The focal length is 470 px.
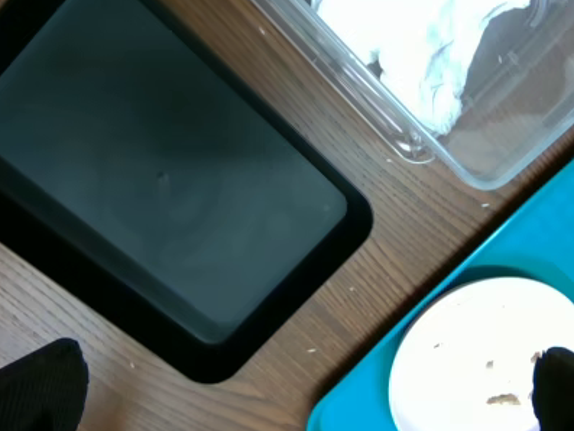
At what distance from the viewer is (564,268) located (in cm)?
40.3

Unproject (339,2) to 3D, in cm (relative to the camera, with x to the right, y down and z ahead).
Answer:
(3.6, -14.6, 31.6)

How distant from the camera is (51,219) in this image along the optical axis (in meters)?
0.351

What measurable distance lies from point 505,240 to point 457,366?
0.118 meters

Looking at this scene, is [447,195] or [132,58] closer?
[132,58]

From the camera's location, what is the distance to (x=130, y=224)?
358mm

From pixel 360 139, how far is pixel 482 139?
0.328ft

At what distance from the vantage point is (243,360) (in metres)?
0.390

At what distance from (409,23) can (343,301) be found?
0.221m

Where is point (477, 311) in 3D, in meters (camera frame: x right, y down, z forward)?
(0.164, 0.082, 0.395)

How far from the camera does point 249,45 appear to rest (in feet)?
1.091

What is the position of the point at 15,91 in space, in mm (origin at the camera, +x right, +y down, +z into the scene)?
(-185, -84, 326)

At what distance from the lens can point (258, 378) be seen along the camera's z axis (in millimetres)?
400

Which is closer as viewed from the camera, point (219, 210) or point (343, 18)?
point (343, 18)

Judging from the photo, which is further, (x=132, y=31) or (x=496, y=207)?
(x=496, y=207)

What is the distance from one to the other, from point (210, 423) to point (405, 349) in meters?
0.177

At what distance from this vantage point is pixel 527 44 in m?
0.349

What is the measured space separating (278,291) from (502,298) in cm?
19.2

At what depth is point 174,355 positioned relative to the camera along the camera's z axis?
38.6cm

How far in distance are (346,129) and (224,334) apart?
0.627 feet

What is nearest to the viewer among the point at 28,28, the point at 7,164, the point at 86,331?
the point at 28,28

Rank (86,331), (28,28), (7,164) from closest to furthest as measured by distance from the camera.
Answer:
(28,28) → (7,164) → (86,331)

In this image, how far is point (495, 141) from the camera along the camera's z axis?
1.203 feet
